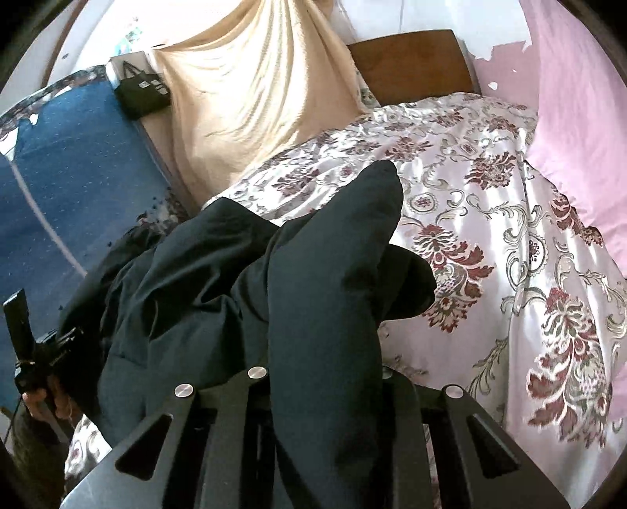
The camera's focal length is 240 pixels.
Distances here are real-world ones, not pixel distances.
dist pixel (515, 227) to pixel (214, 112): 147.0cm
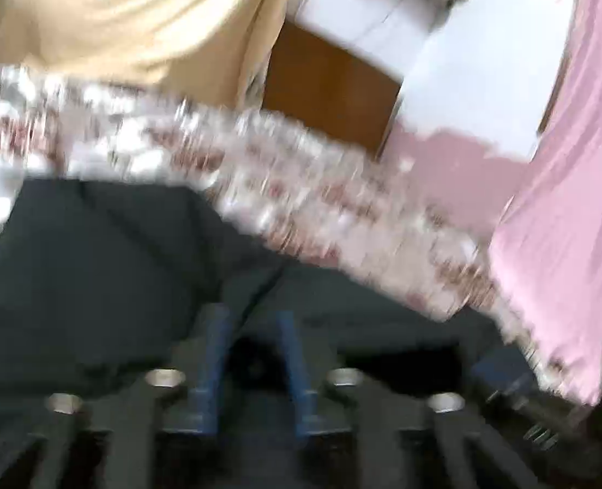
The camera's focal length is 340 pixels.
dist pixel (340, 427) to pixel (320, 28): 170.6cm
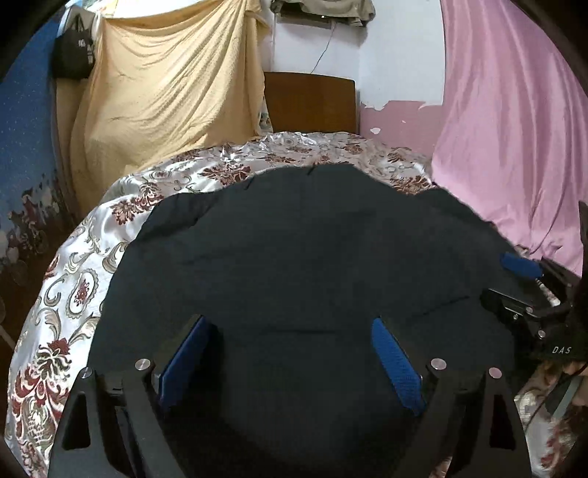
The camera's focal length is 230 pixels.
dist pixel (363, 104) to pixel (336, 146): 75.3cm
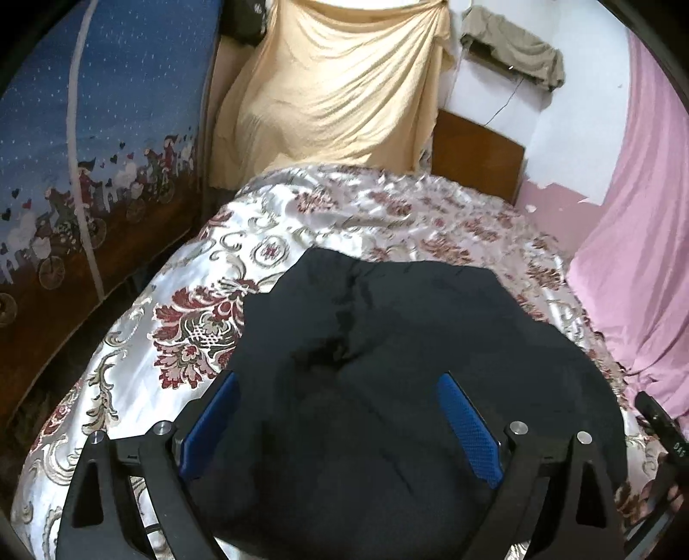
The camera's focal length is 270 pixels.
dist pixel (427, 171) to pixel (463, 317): 158.4cm
